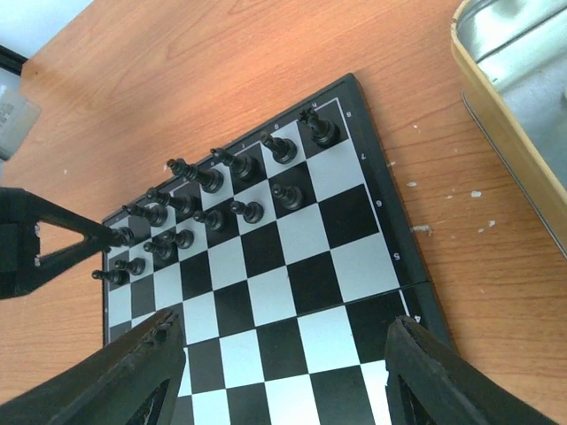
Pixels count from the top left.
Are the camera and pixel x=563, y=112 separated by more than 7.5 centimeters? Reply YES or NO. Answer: YES.
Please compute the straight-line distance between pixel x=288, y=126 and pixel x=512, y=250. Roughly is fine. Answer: About 15 centimeters.
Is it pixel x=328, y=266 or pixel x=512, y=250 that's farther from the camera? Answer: Pixel x=328, y=266.
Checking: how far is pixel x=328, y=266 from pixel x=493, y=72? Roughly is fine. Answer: About 14 centimeters.
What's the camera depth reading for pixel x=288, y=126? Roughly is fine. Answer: About 25 centimeters.
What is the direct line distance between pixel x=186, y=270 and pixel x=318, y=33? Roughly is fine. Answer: About 21 centimeters.
